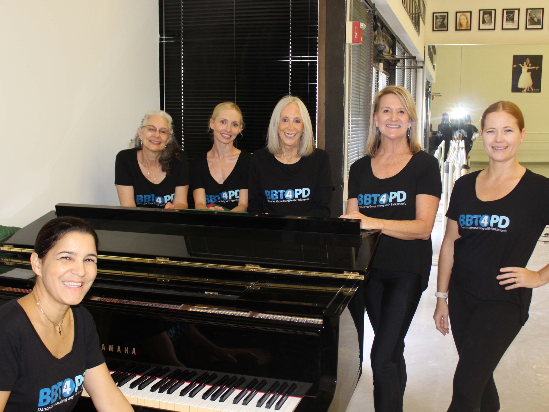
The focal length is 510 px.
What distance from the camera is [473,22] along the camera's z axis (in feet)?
30.3

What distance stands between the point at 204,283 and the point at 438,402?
1729 millimetres

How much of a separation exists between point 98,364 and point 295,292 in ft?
2.07

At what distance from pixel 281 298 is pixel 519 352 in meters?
2.59

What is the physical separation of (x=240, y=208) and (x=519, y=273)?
5.16ft

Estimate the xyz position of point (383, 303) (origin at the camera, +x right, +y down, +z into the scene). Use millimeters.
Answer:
(461, 413, 2129)

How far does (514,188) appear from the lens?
5.90ft

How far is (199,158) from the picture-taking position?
3.11m

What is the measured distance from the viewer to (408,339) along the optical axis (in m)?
3.71

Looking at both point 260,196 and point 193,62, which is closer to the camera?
point 260,196

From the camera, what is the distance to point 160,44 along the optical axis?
3970 mm

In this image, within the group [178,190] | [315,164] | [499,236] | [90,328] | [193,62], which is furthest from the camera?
[193,62]

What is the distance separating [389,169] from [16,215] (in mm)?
1924

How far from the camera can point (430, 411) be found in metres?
2.67

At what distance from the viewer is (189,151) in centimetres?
413

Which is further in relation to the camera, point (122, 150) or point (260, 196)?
point (122, 150)

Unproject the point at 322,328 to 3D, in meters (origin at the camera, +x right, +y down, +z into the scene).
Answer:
(0.14, 0.37, 1.50)

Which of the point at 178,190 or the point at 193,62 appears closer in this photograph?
the point at 178,190

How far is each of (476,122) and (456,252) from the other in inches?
297

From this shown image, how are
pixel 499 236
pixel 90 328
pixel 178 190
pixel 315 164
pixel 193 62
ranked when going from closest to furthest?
pixel 90 328
pixel 499 236
pixel 315 164
pixel 178 190
pixel 193 62

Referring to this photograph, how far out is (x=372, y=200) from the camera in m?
2.20

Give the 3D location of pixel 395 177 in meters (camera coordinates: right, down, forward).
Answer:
(0.51, -0.12, 2.14)

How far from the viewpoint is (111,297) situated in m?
1.73
